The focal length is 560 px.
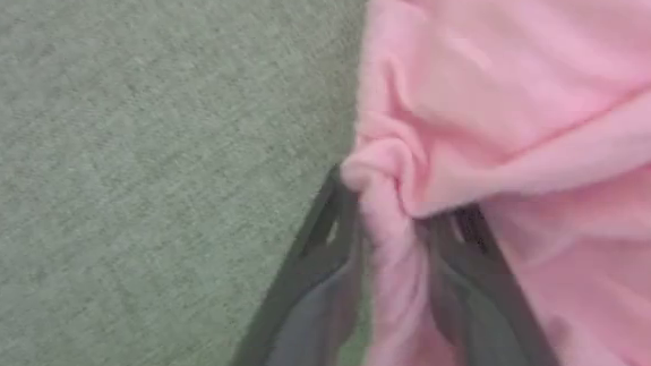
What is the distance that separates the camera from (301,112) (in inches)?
4.98

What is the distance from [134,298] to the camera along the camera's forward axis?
0.440ft

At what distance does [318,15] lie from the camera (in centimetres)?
12.7

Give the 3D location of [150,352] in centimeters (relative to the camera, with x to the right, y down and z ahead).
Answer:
(-4.0, 3.8, 13.3)

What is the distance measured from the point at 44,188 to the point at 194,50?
0.165 ft

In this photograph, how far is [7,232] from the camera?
5.66 inches

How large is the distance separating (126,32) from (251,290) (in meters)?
0.070

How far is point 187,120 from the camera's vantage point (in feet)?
0.437

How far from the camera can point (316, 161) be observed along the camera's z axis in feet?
0.410

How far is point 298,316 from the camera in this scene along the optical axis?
0.238 ft

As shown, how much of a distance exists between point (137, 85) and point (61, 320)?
58 millimetres

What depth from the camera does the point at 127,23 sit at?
0.139m

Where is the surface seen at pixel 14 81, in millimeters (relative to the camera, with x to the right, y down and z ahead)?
(-80, -27, 146)

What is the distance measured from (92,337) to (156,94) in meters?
0.059

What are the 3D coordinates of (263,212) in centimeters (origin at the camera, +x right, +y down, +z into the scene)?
(-1.4, 0.6, 12.8)

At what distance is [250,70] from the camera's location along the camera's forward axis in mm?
130
